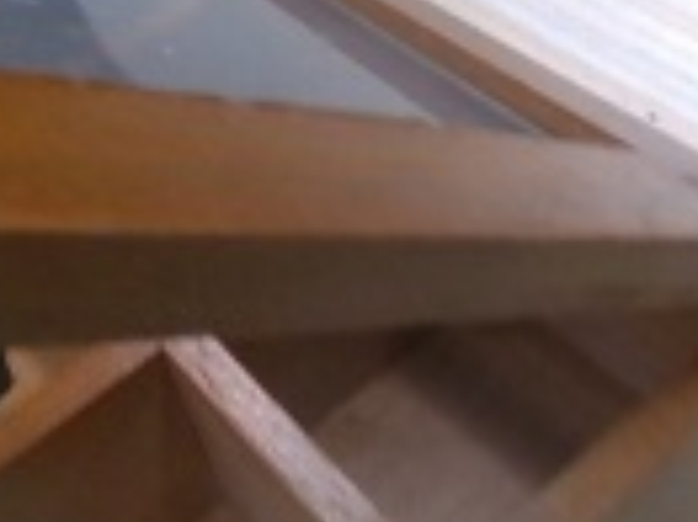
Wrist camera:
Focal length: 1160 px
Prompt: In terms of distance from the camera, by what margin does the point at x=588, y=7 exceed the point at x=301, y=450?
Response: 0.128 meters farther.

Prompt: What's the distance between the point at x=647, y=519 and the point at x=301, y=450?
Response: Somewhere around 0.048 meters.

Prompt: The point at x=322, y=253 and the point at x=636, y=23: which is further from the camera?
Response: The point at x=636, y=23, I'd say.

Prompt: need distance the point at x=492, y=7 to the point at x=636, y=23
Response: Close to 0.037 meters.

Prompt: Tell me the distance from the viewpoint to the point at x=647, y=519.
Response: Roughly 0.165 meters.

